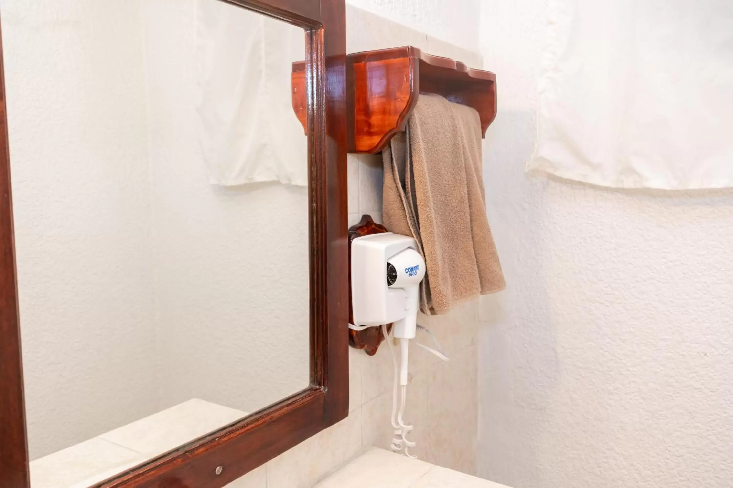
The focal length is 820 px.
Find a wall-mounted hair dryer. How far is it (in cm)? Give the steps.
Position in the image: (388, 285)
Edges: (379, 234), (404, 385)
Span in the image = sqrt((404 - 379)^2 + (385 - 234)^2) = 153 px
True span: about 25.4 cm
Distance from the camera = focal length * true span / span in the image = 820 * 25.4 / 153 = 136.1 cm
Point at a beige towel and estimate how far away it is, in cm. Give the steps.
Position in the image: (442, 202)
Edges: (424, 94), (459, 300)
Span in the image = sqrt((459 - 424)^2 + (300 - 94)^2) = 209 px
True span: about 36.7 cm
Distance from the camera = focal length * true span / span in the image = 820 * 36.7 / 209 = 144.0 cm
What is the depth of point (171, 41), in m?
1.06
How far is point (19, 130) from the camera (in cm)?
93.4
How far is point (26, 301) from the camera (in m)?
0.95
